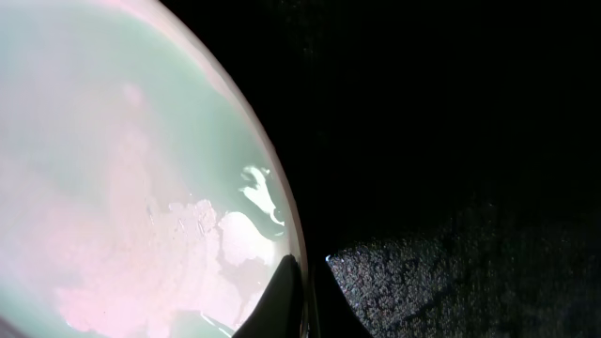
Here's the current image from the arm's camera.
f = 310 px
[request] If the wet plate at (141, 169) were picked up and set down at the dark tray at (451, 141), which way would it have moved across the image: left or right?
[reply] right
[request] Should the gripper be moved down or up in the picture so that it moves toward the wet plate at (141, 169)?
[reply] up
